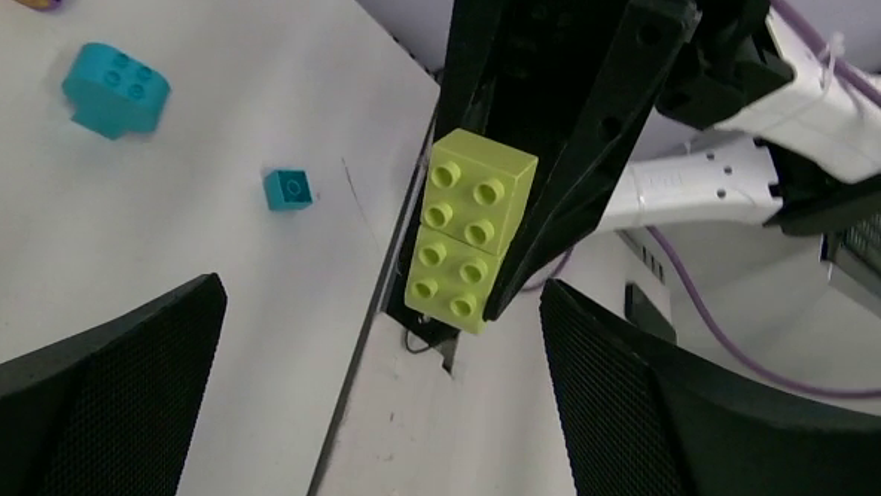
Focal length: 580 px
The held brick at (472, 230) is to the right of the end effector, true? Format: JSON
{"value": true}

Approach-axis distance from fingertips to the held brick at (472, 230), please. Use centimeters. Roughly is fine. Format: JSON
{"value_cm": 4}

